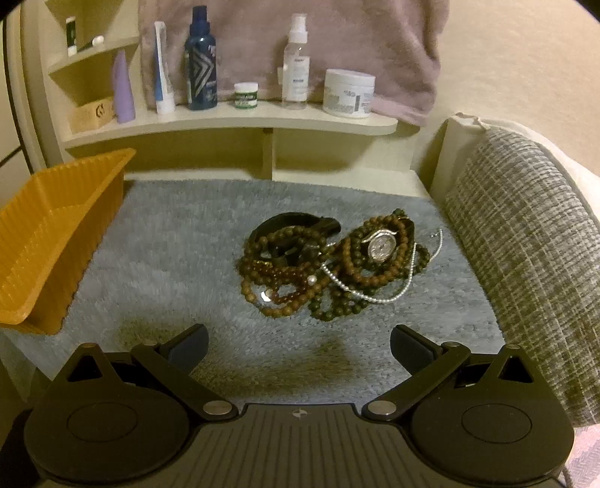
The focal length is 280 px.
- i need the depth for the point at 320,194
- I'd estimate 34.3 centimeters.
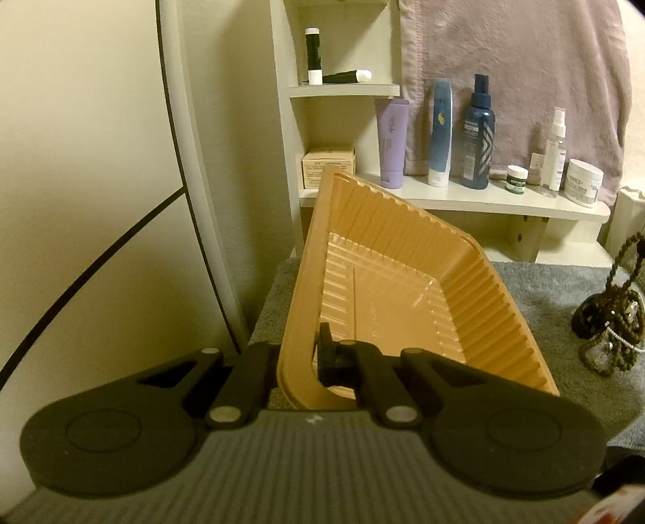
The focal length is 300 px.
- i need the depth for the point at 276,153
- I'd estimate 41.7 centimeters.
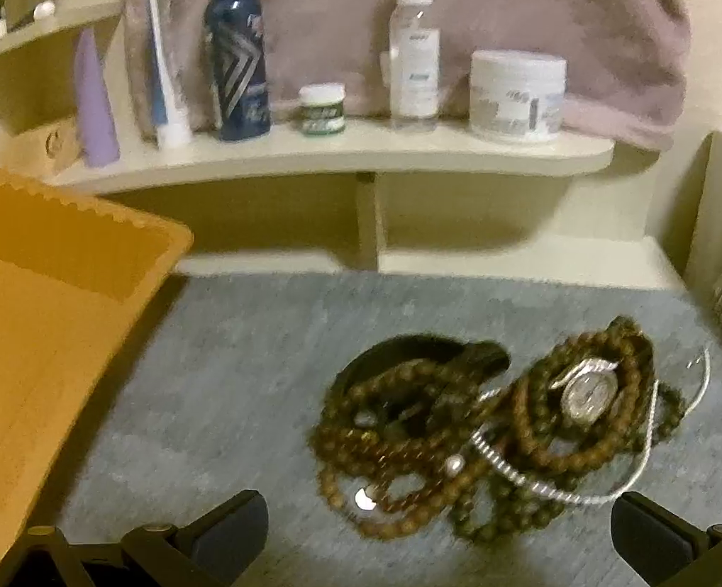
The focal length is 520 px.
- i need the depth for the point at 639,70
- I'd estimate 32.5 centimeters.
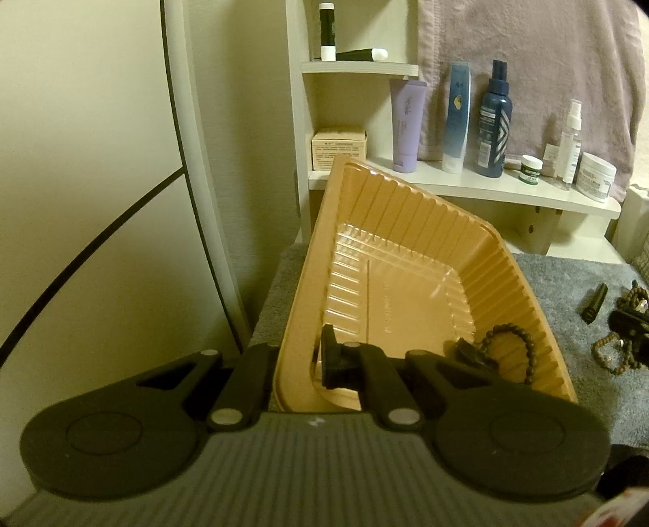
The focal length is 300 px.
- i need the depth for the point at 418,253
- I'd estimate 32.4 centimeters.
